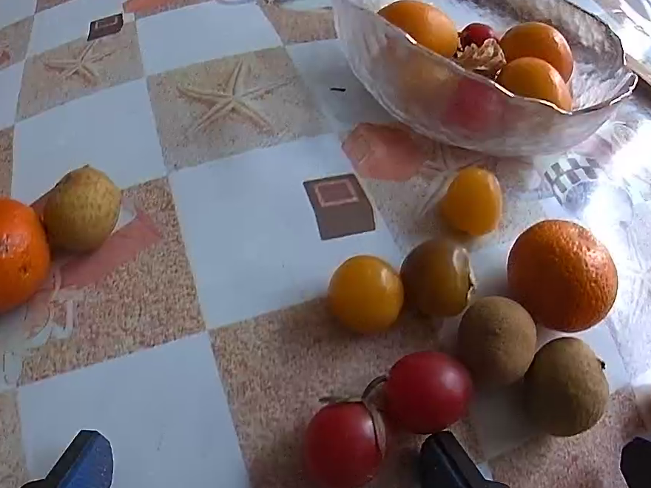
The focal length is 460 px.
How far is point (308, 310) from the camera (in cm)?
13.7
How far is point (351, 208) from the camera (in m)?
0.151
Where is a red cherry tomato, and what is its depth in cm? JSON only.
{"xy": [427, 390], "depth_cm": 10.7}
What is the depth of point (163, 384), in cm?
13.0
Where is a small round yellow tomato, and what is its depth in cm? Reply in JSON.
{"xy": [365, 296], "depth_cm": 12.1}
